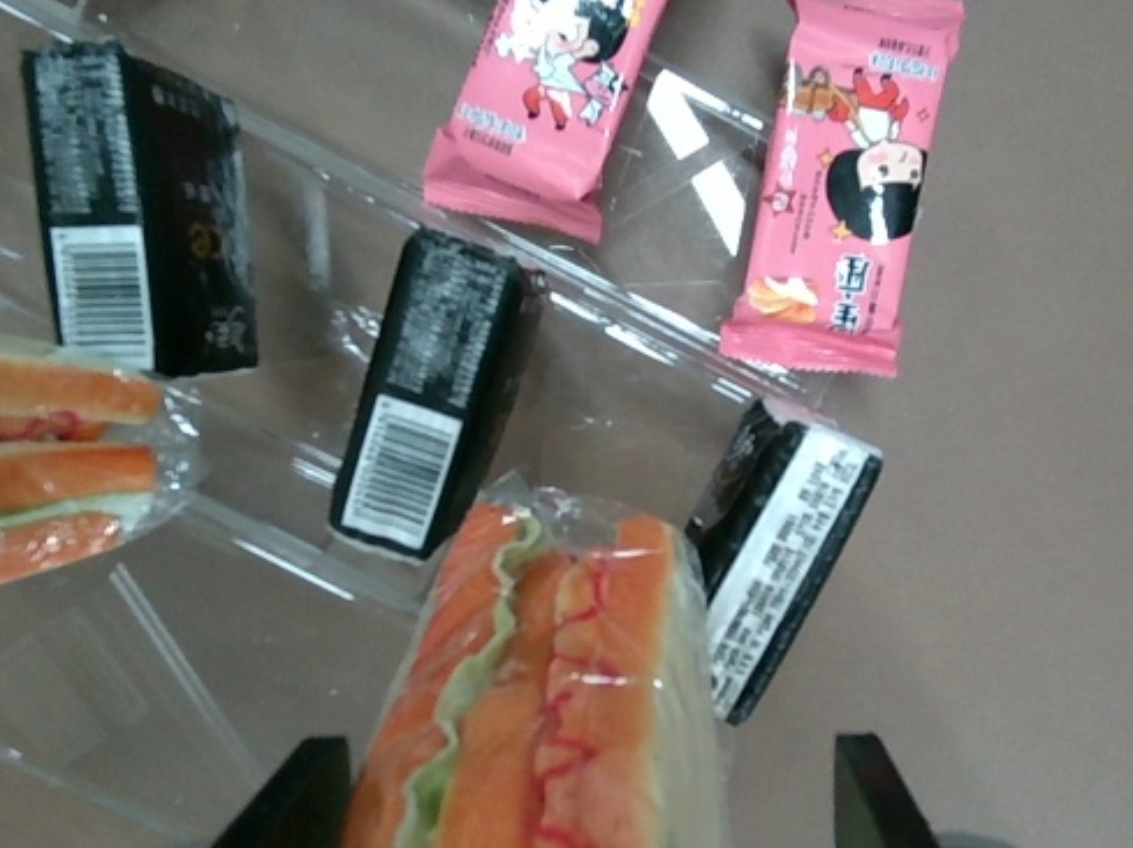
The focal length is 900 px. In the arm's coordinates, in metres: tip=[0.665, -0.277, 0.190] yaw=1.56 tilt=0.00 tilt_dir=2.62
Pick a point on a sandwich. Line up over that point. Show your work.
Sandwich: pixel (541, 779)
Spot straight below the gripper: (600, 750)
Error right in the image: about -0.007 m
Error up in the image: about 0.007 m (measured parallel to the ground, though from here the point appears below the landing spot)
Image right, in the arm's axes = (cos(yaw), sin(yaw)) = (cos(1.56), sin(1.56)) = (0.011, 1.000)
Image up, in the arm's axes = (-sin(yaw), cos(yaw)) = (-1.000, 0.011)
Move = error right * image right + error up * image up = -0.007 * (0.011, 1.000) + 0.007 * (-1.000, 0.011) = (-0.007, -0.007) m
Goal = tip + move = (0.665, -0.277) + (-0.007, -0.007) = (0.658, -0.284) m
Distance to move = sqrt((-0.007)^2 + (-0.007)^2) = 0.010 m
Already lined up (within 0.02 m)? 0.010 < 0.02, so yes
